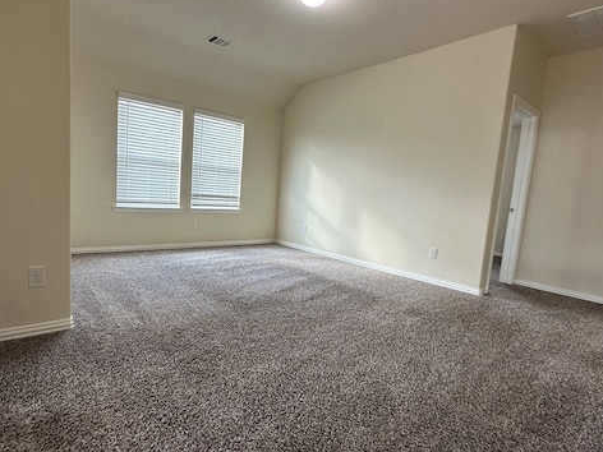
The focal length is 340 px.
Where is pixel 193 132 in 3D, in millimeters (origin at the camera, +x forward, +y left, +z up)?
(4875, 1642, 1401)

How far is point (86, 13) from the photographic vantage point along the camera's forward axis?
318cm

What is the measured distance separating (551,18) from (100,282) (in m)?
4.77

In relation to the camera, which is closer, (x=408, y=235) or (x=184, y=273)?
(x=184, y=273)

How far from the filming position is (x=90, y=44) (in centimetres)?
366

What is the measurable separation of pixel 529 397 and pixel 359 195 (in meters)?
3.29

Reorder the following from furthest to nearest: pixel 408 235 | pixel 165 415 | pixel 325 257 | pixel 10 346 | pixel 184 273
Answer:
pixel 325 257
pixel 408 235
pixel 184 273
pixel 10 346
pixel 165 415

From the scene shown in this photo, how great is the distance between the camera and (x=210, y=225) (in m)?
5.29

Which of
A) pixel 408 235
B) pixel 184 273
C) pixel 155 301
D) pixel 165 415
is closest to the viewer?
pixel 165 415

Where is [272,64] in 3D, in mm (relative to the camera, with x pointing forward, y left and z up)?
(4628, 432, 2222)

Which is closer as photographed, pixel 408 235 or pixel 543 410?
pixel 543 410

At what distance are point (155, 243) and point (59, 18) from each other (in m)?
3.35

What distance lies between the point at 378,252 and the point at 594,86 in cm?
284

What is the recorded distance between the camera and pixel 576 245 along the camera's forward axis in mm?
4089

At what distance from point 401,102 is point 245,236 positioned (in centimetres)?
316

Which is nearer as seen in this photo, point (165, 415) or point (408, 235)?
point (165, 415)

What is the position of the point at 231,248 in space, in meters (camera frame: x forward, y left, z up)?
(5.28, 1.15, -0.36)

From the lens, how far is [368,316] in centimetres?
281

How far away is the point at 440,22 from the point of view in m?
3.41

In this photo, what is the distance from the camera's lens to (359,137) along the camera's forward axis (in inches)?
190

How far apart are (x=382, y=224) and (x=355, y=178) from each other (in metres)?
0.78

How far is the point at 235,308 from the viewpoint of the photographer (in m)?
2.66

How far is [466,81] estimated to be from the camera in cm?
380
